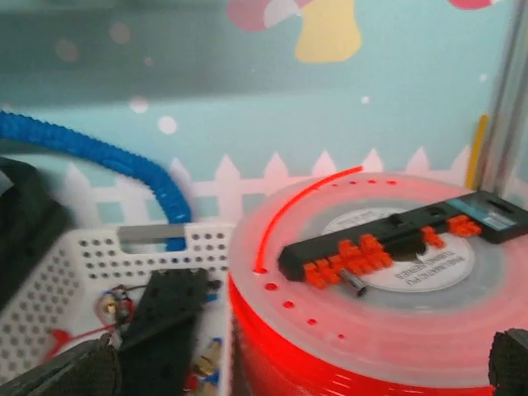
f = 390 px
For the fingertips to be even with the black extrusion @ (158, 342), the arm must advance 0.208 m.
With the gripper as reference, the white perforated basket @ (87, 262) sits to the left.
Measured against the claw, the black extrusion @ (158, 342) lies left.
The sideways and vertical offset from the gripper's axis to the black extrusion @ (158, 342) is 0.130 m left and 0.201 m down.
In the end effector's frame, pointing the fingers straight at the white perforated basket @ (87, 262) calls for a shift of 0.249 m left and 0.182 m down.
